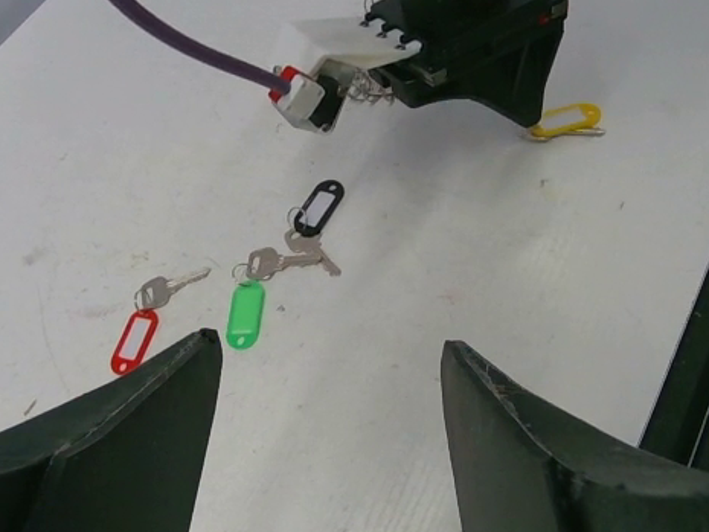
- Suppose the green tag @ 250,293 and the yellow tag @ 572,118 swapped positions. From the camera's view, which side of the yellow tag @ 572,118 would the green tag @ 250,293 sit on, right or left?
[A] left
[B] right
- B
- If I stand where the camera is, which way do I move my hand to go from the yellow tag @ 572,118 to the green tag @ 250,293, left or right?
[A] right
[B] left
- B
